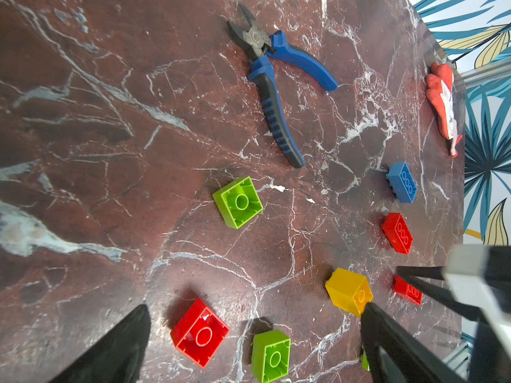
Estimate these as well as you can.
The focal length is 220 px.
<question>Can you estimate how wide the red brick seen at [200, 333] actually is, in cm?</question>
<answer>3.7</answer>
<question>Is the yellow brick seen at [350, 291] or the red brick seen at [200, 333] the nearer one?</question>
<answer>red brick</answer>
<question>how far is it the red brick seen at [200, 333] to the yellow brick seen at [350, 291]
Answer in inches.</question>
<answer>6.8</answer>
